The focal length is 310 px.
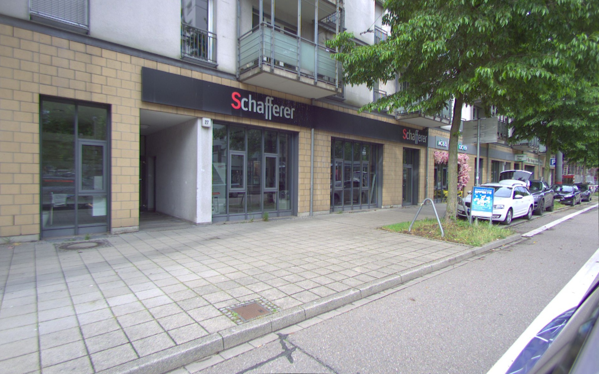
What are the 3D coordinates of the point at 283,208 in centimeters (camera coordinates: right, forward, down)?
(-53, 1366, 106)

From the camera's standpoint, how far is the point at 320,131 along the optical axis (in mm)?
11684

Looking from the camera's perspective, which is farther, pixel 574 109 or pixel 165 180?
pixel 574 109

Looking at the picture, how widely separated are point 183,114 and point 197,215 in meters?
2.71

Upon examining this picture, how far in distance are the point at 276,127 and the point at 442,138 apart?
12019 mm

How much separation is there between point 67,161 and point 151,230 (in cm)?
239

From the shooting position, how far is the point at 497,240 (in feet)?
25.3

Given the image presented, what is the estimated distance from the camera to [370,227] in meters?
9.19

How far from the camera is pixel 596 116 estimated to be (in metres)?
17.0

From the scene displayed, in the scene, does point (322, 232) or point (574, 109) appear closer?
point (322, 232)

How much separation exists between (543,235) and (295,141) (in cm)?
819

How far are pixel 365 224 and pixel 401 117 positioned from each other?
24.4 feet

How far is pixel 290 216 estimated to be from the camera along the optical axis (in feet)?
36.5

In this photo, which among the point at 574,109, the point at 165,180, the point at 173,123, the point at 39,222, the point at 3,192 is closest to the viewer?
the point at 3,192

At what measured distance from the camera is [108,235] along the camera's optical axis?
719 centimetres

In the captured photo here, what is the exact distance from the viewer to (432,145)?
57.4 ft

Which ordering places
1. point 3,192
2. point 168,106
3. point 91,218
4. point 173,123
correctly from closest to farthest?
point 3,192 < point 168,106 < point 91,218 < point 173,123

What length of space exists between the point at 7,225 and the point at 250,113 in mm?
6209

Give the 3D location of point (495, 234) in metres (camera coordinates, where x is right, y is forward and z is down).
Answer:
(5.36, 8.29, 1.33)

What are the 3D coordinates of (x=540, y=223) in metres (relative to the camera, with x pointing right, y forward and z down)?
(9.17, 11.58, 1.46)

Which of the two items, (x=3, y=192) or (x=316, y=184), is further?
(x=316, y=184)

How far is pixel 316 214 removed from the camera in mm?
11506

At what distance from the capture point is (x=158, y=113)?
8294 millimetres
